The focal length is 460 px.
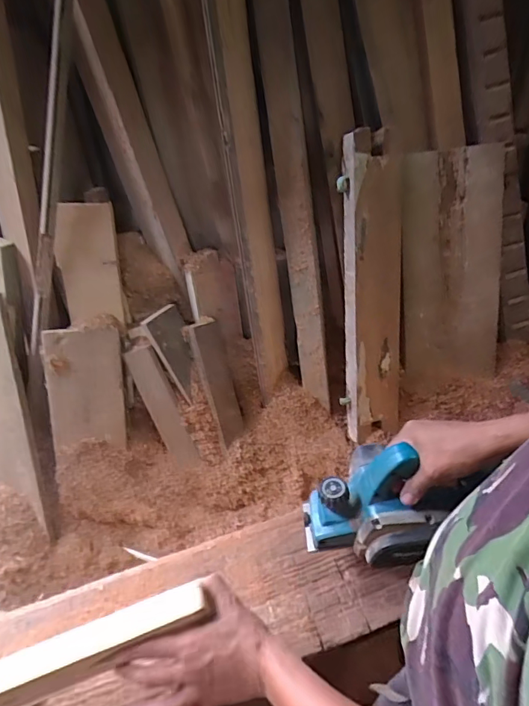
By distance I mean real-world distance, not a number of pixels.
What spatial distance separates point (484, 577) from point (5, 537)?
1333 millimetres

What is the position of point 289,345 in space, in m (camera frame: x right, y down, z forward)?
(0.077, -0.023, 1.409)

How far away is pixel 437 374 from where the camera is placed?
4.414 ft

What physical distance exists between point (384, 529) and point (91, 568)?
3.179 feet

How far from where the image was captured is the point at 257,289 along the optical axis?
46.07 inches

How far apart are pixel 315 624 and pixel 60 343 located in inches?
36.15

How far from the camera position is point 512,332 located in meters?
1.36

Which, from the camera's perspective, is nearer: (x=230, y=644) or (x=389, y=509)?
(x=230, y=644)

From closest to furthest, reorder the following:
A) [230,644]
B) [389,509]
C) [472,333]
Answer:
[230,644], [389,509], [472,333]

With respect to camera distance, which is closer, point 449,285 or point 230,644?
point 230,644

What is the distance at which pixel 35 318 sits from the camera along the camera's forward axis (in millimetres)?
1254

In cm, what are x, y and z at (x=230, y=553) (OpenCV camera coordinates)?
(-5.2, 31.0, 71.5)

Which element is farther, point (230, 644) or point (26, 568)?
point (26, 568)

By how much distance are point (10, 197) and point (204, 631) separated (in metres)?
1.05

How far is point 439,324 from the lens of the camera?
1.29m

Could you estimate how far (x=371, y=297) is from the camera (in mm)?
1183

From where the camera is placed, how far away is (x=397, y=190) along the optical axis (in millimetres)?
1120

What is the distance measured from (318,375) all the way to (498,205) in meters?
0.65

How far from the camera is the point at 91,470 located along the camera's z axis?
1277 mm

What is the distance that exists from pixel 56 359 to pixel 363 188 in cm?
88.9

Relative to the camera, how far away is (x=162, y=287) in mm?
1272

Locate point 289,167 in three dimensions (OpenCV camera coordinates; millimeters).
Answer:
(72, -531, 1317)

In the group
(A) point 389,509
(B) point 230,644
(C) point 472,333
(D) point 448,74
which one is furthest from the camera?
(C) point 472,333
